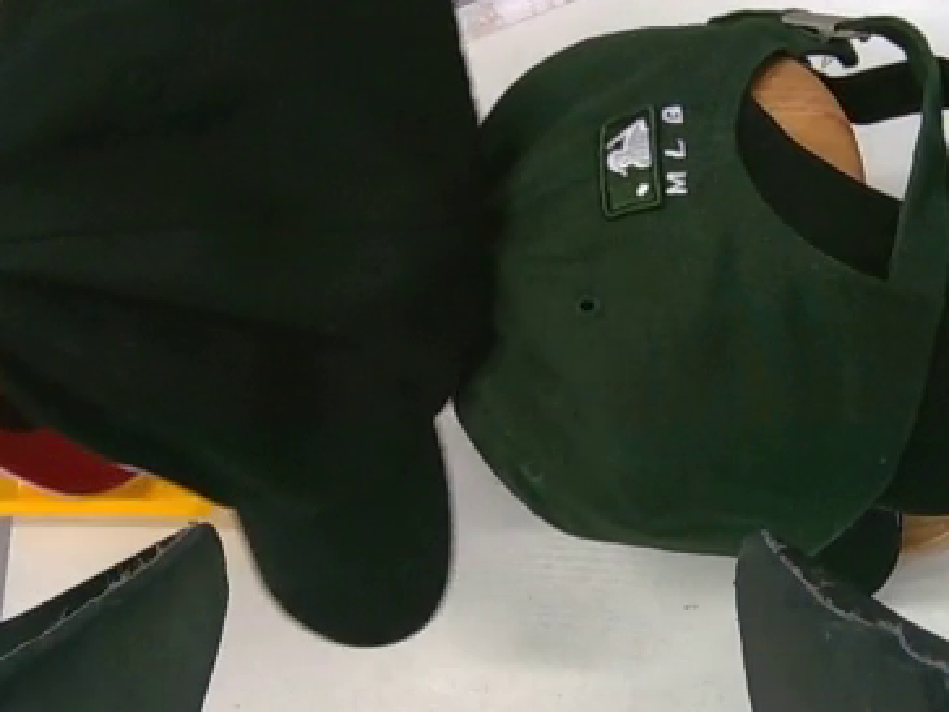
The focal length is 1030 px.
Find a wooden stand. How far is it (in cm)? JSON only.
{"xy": [796, 97], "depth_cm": 27.4}
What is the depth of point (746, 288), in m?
0.260
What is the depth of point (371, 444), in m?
0.294
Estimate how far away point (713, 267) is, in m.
0.262
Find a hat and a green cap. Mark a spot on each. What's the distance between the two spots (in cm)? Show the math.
Hat: pixel (222, 246), depth ≈ 25.7 cm
Green cap: pixel (697, 382), depth ≈ 26.8 cm
Offset in the image plane ≈ 12.6 cm
Depth offset = 26.8 - 25.7 = 1.1 cm
Distance = √(offset in the image plane² + depth offset²) = √(12.6² + 1.1²) = 12.6 cm
